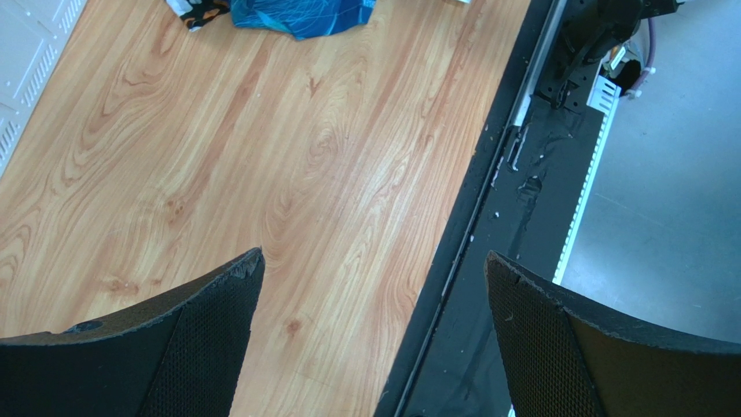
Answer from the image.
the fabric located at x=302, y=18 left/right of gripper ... left
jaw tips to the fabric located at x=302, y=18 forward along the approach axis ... 347 mm
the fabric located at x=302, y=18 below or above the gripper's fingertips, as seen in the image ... above
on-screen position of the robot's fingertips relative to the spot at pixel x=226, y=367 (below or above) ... above
